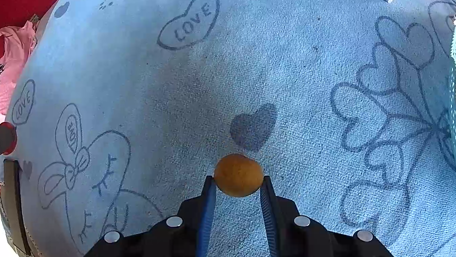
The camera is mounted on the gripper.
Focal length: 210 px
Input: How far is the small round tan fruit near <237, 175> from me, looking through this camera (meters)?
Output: 0.104
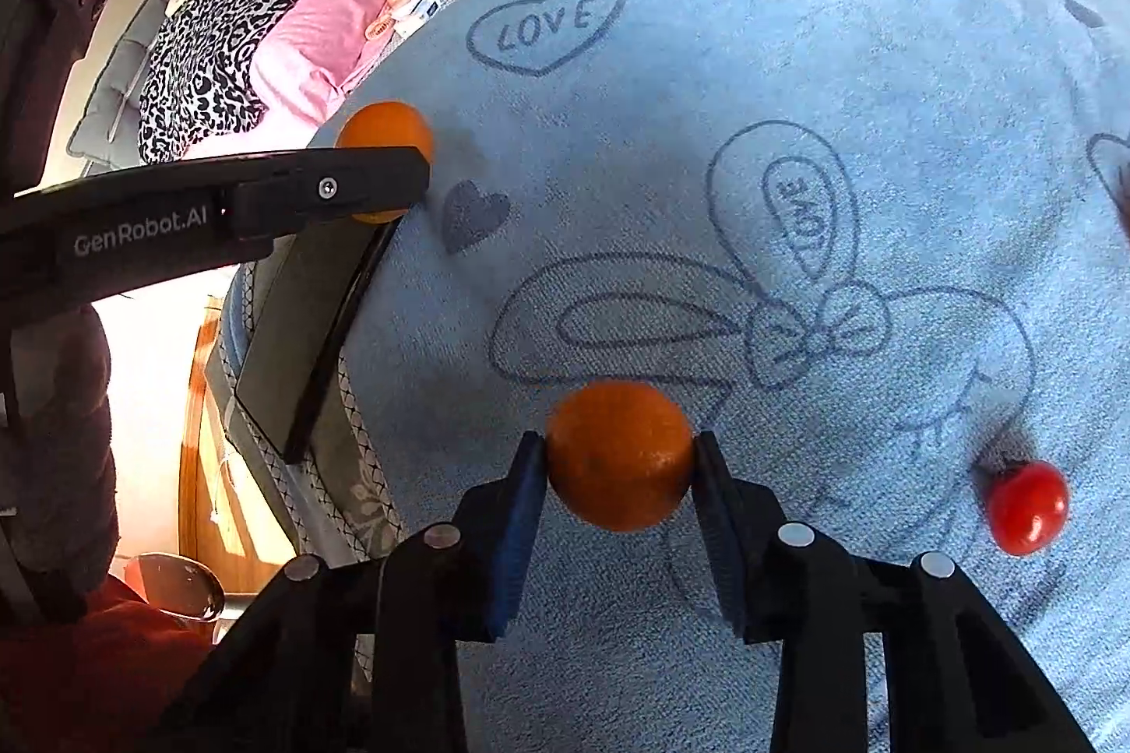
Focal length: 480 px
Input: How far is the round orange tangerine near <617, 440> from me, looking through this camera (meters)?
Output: 0.102
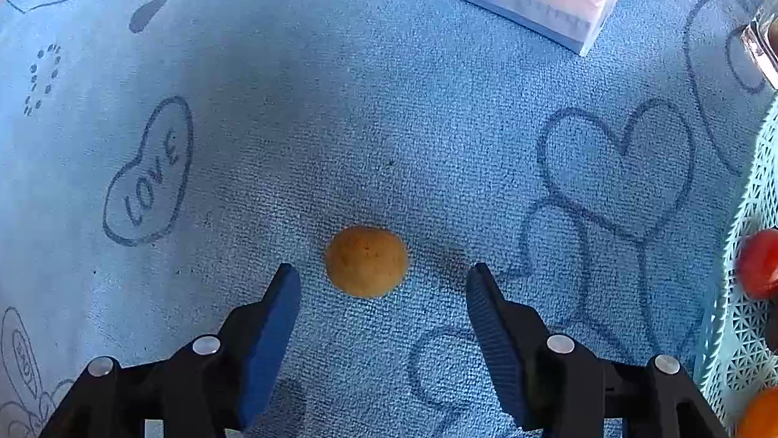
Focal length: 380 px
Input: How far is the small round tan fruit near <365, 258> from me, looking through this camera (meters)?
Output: 0.116
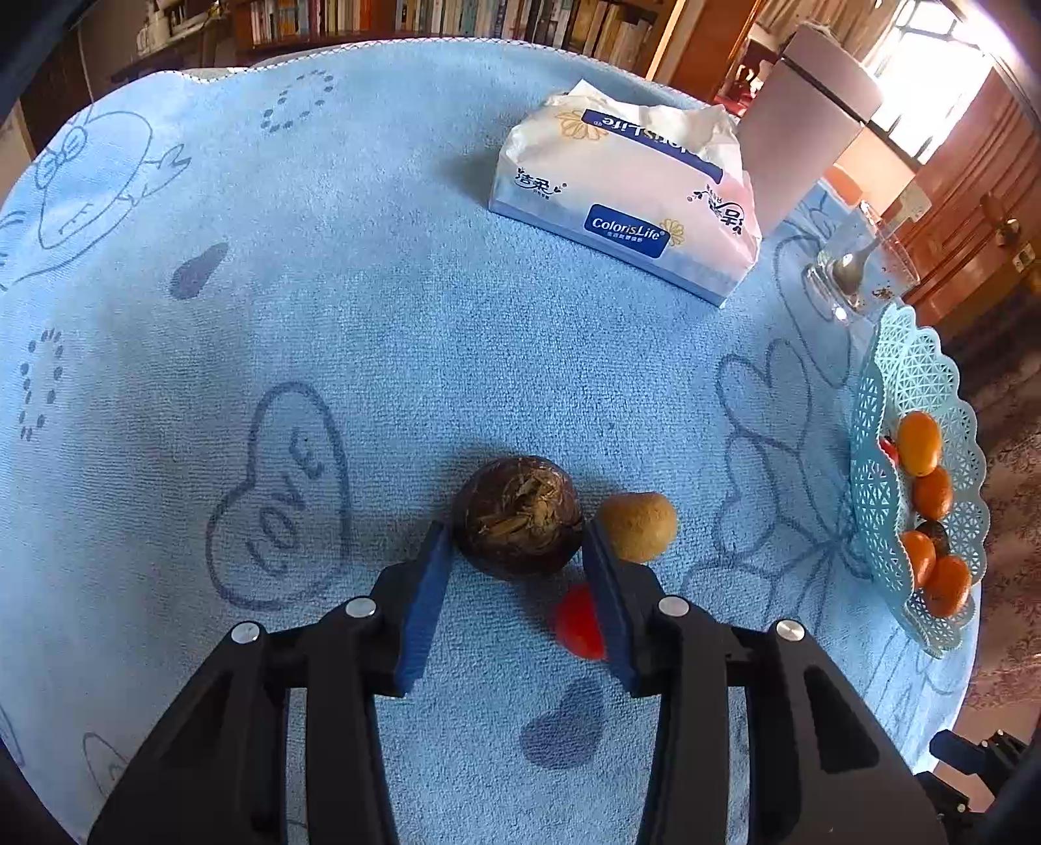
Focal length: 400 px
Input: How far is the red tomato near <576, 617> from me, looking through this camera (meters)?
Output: 0.110
